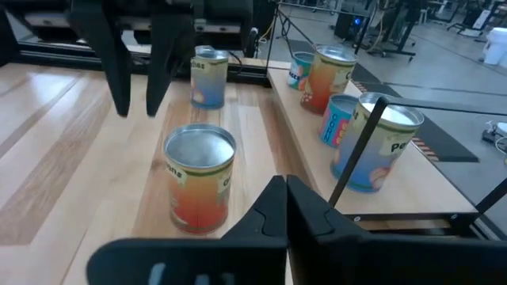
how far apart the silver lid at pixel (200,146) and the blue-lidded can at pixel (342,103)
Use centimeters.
22 centimeters

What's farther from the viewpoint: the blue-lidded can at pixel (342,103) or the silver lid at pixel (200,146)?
the blue-lidded can

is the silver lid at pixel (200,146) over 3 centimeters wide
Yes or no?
yes

